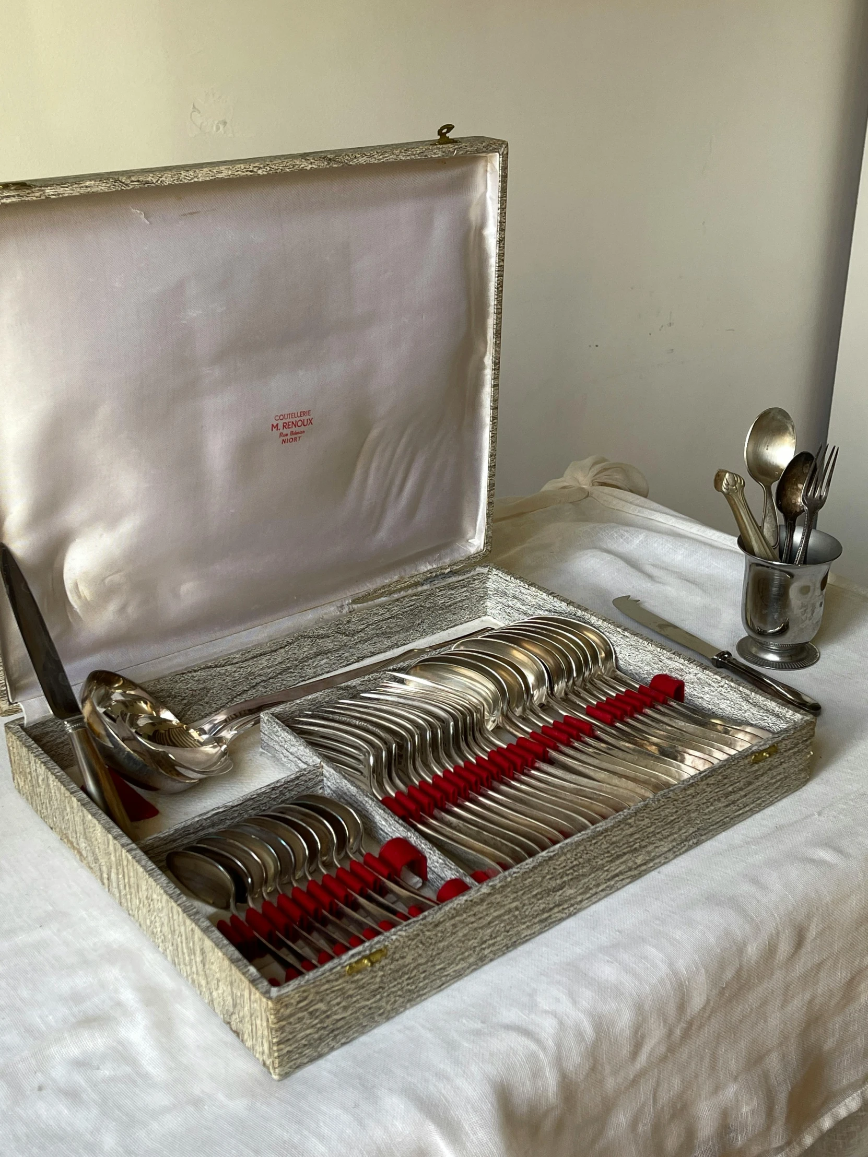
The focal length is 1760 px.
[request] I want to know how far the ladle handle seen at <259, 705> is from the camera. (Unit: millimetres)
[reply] 1253 millimetres.
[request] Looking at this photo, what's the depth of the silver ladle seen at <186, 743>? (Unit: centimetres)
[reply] 121.1 centimetres.
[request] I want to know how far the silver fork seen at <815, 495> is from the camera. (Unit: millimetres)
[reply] 1303 millimetres.
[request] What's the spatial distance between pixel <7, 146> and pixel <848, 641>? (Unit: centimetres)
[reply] 87.1 centimetres.
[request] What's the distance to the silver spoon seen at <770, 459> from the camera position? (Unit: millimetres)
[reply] 1382 millimetres.
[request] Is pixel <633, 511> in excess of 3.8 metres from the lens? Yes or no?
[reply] No.
